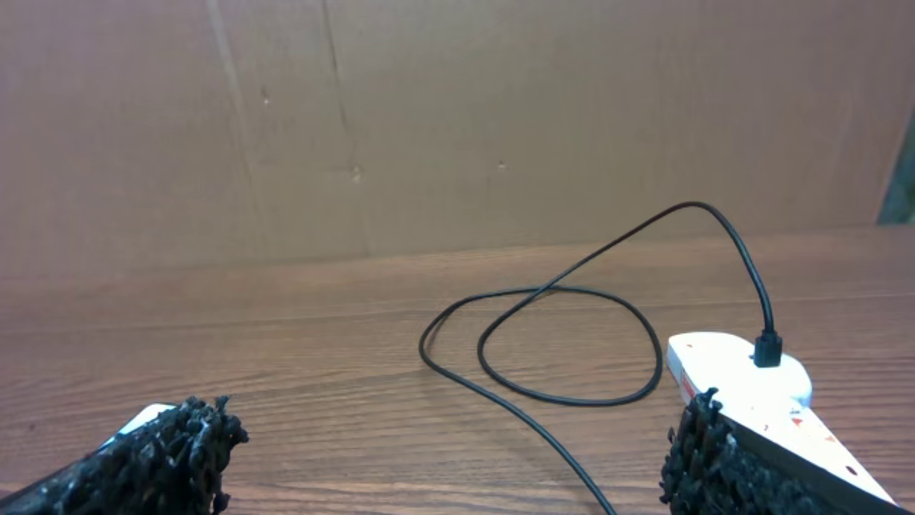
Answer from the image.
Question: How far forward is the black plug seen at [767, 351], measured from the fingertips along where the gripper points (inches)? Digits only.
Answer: 6.6

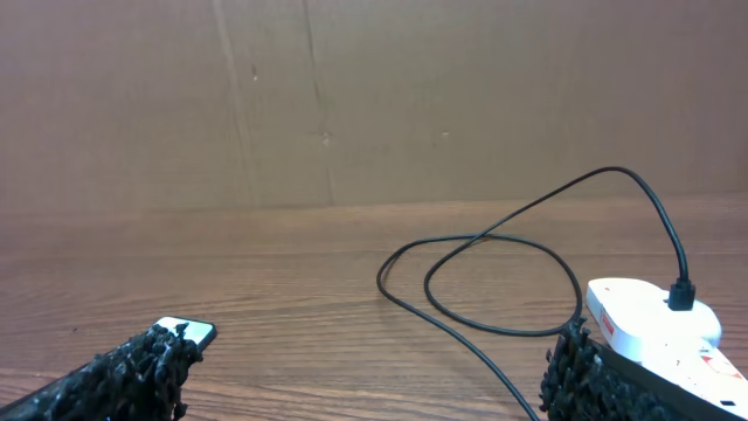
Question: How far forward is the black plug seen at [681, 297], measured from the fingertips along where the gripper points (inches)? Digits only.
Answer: 5.7

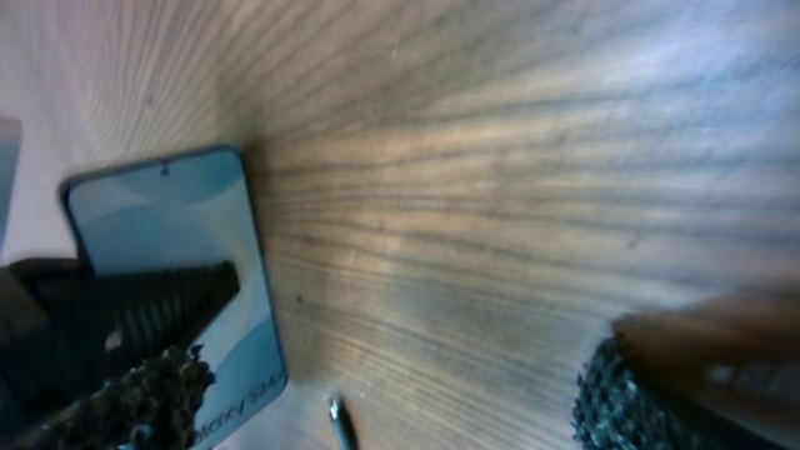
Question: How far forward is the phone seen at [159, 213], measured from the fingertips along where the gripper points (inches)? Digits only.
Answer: 3.2

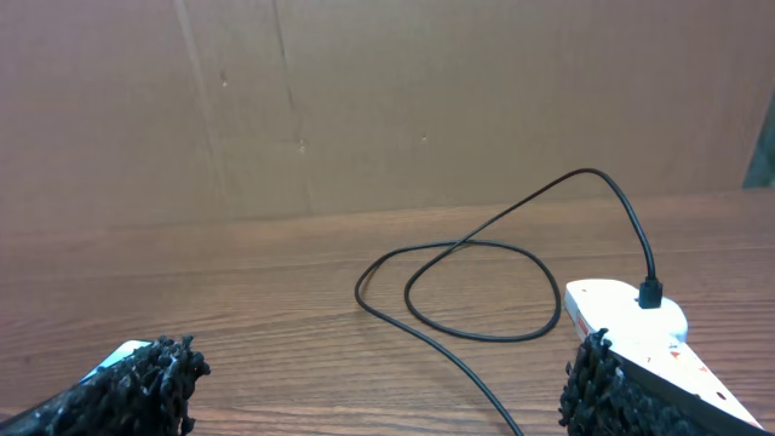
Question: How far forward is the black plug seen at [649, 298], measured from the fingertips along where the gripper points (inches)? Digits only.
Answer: 6.5

